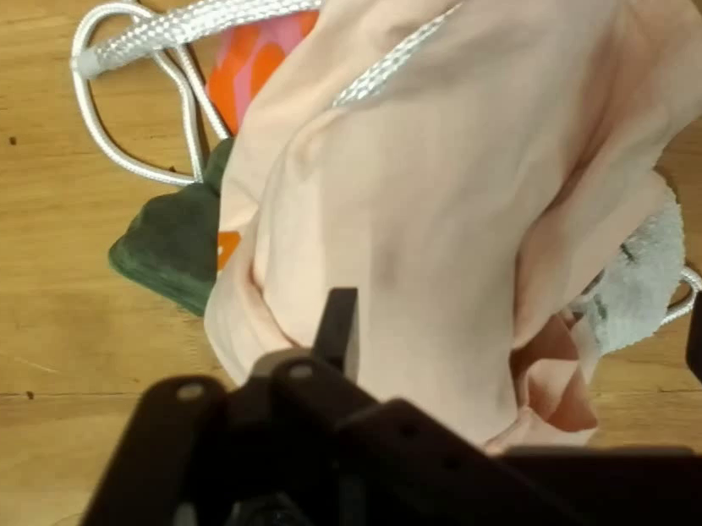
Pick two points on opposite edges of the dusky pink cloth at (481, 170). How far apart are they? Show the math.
True size ≈ 15.5 cm
Endpoints: (263, 89), (635, 227)
Size in the image = √((635 - 263)² + (227 - 89)²) = 397 px
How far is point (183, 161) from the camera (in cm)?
33.6
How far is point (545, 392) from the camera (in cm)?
22.7
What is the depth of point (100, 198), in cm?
35.0
